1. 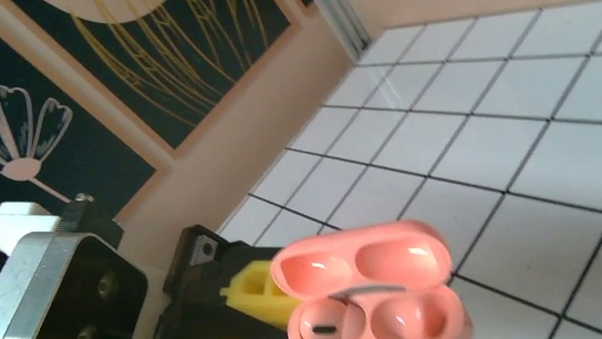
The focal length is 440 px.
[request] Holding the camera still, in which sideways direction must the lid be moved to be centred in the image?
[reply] left
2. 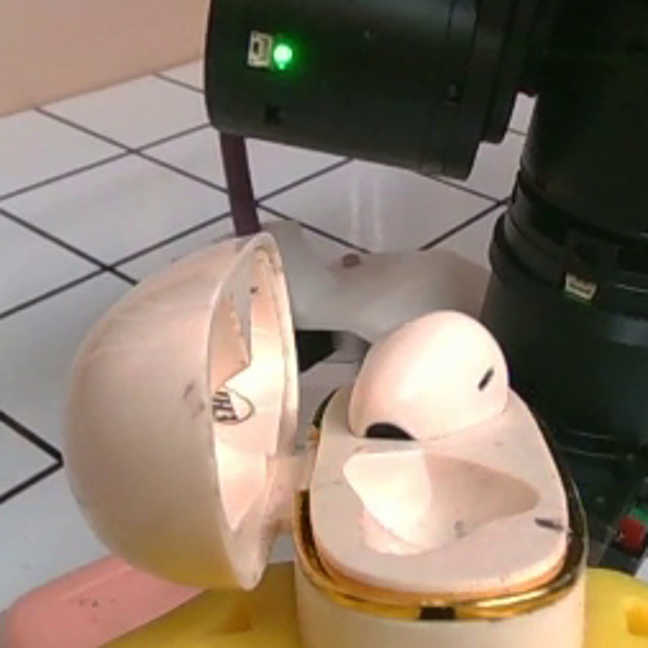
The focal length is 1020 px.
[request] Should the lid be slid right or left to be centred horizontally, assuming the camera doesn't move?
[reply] right
